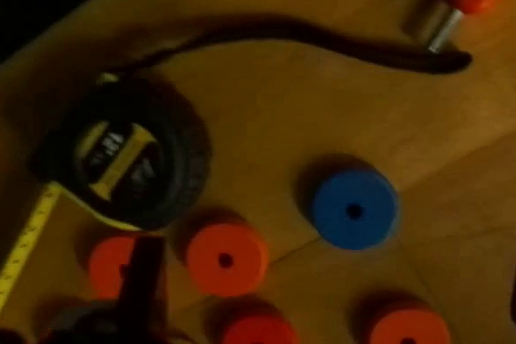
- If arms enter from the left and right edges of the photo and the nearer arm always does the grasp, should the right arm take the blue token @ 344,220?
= yes
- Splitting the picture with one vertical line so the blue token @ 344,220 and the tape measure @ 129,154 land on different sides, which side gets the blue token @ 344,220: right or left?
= right
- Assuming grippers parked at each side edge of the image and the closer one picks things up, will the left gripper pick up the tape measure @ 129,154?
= yes
